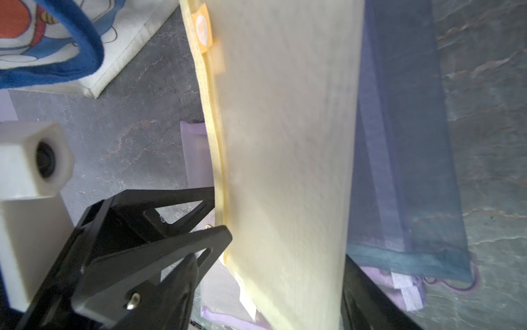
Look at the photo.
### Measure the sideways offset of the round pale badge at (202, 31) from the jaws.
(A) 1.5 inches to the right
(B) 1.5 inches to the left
(B) 1.5 inches to the left

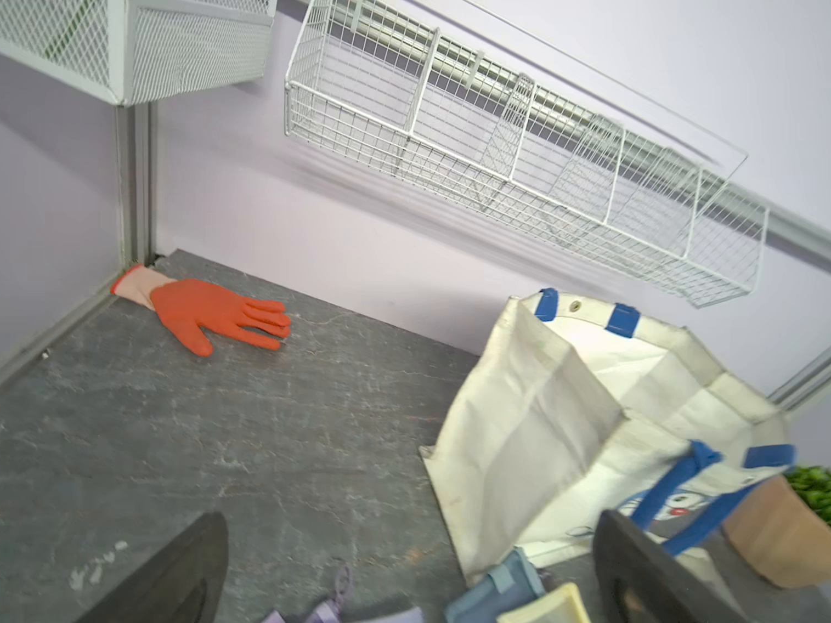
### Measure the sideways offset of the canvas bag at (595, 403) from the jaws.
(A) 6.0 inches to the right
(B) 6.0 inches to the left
(A) 6.0 inches to the right

